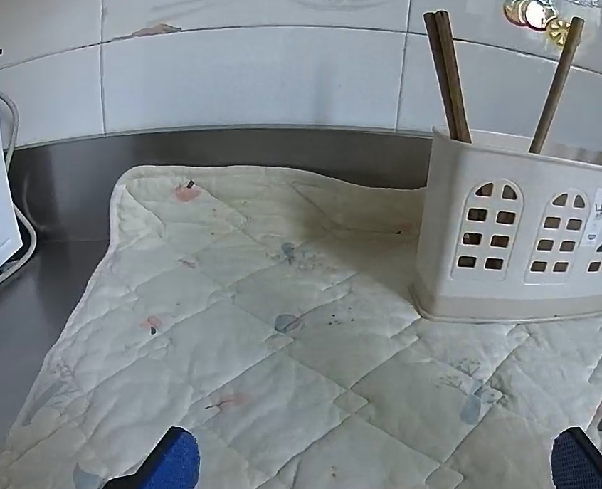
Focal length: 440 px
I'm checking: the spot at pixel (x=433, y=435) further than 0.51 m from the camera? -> No.
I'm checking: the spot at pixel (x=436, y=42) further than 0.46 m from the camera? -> No.
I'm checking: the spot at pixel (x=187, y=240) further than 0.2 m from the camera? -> Yes.
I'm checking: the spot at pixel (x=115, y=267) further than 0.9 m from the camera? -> No.
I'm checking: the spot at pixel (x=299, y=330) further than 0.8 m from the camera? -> No.
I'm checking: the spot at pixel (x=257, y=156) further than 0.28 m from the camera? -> Yes.
